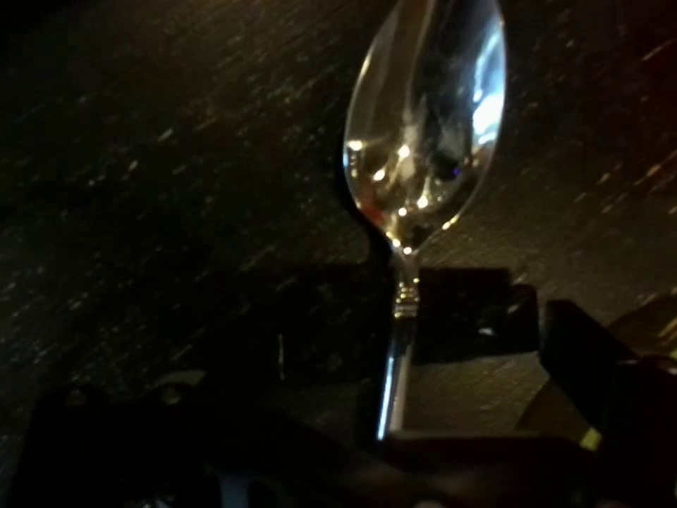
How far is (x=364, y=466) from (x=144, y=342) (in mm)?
86

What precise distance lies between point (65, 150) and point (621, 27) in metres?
0.164

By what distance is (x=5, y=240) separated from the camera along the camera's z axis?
130 millimetres

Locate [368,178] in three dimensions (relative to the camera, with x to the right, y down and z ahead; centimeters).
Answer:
(0.8, -2.1, 14.7)

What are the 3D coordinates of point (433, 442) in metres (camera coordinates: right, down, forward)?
(0.017, 0.035, 0.096)

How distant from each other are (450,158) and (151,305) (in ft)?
0.310

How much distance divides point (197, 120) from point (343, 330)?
0.073m

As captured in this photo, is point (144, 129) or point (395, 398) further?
point (395, 398)

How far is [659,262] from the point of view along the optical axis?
0.177 metres

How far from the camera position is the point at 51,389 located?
13.8 centimetres

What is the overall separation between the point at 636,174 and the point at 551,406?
0.261 ft

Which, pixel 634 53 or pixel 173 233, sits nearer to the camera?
pixel 173 233

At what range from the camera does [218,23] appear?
0.134 meters

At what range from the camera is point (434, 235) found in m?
0.156

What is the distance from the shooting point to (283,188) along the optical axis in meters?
0.144

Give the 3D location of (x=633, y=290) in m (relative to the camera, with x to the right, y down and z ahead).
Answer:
(0.097, 0.012, 0.176)

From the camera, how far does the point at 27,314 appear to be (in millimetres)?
133

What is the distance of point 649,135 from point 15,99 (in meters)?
0.184

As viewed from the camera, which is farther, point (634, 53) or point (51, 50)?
point (634, 53)

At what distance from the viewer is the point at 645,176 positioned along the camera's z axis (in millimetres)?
171

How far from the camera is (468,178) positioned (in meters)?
0.154
